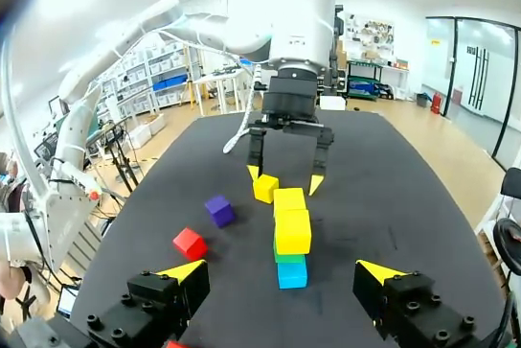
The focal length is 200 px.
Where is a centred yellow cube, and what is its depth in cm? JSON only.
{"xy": [292, 233], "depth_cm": 16.7}
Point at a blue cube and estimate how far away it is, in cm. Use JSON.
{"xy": [219, 208], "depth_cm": 27.3}
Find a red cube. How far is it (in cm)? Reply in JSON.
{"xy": [190, 243], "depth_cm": 22.7}
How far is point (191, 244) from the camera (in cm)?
22.6
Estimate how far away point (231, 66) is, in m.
2.309
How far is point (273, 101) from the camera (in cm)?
22.8
